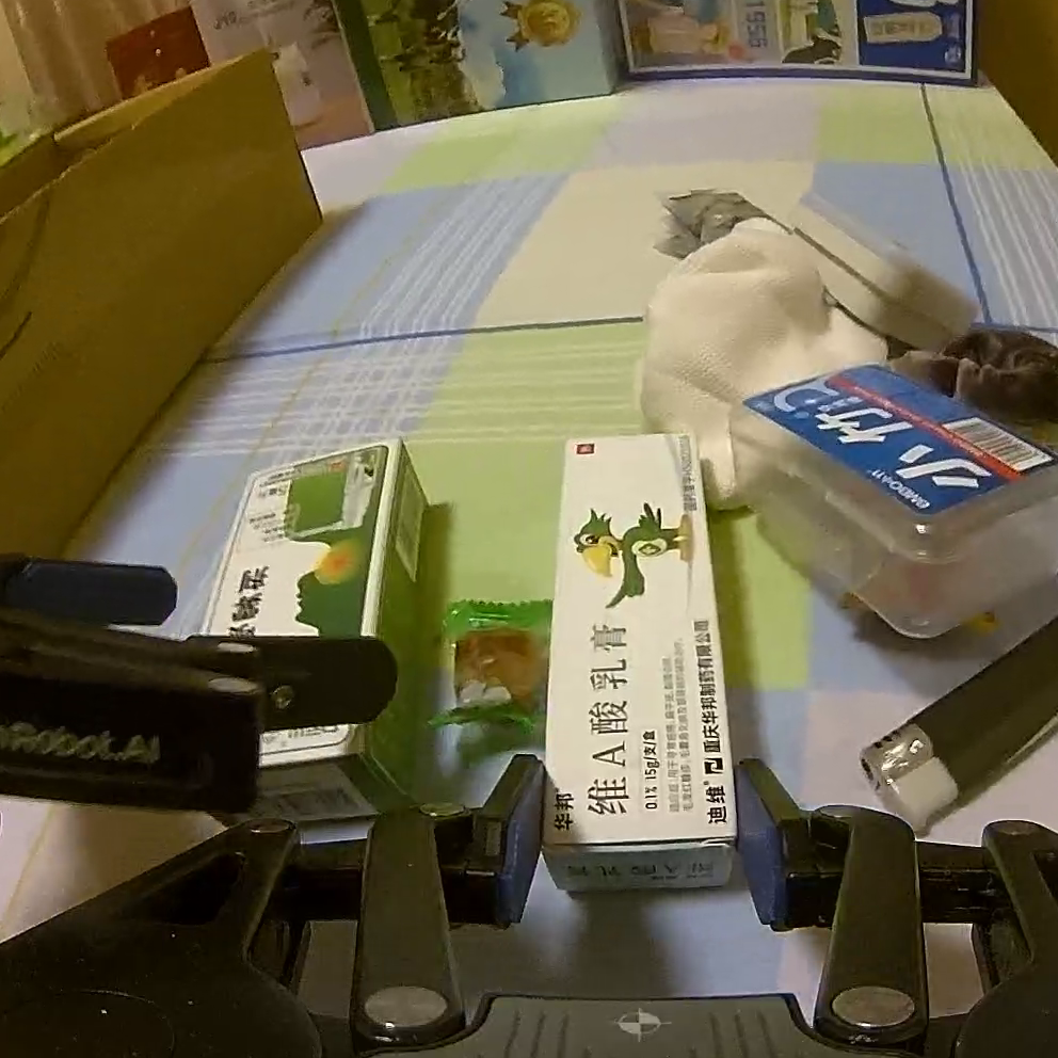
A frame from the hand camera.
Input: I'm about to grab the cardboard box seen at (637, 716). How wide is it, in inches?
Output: 1.3
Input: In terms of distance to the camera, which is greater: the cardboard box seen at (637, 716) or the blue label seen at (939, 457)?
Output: blue label
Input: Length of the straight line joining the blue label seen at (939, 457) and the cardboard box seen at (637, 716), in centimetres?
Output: 9.2
